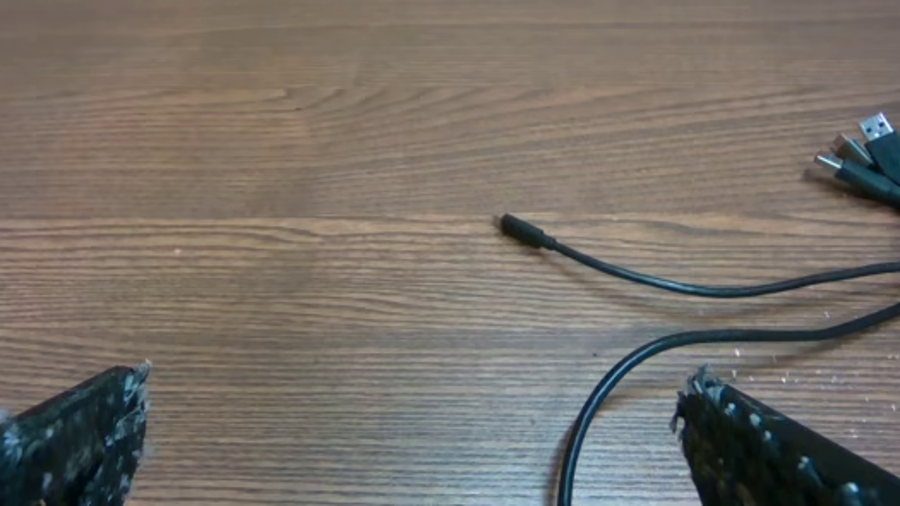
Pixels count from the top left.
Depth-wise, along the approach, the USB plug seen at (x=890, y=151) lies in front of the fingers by 214 mm.
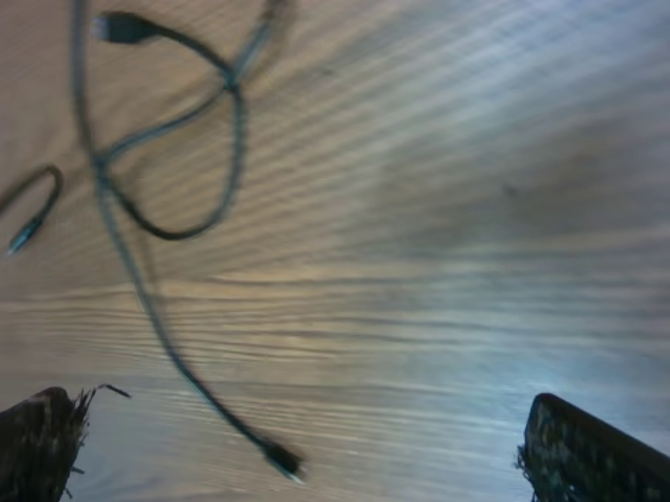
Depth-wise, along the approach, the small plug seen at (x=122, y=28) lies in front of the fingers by 216 mm.
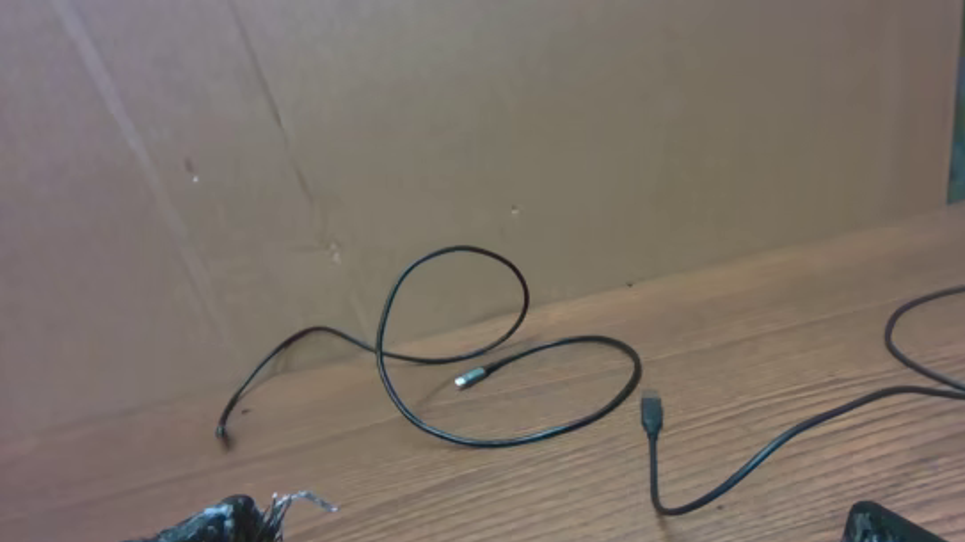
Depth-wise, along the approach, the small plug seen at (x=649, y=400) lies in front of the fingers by 296 mm.
